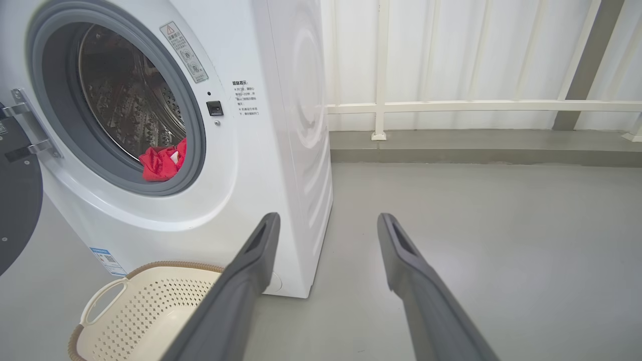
Depth check: which is nearer the camera, the spot at (317, 317) or the spot at (228, 57)? Reply in plain English.
The spot at (228, 57) is nearer.

Checking: how far is the spot at (517, 50) from my camera right now in meters? Reply in plain English.
Looks like 1.039 meters.

whats closer to the camera the spot at (403, 172) or the spot at (308, 88)
Reply in plain English.
That's the spot at (308, 88).

Compare the depth of the spot at (140, 336) and the spot at (362, 142). Which is farther? Reply in plain English.
The spot at (362, 142) is deeper.

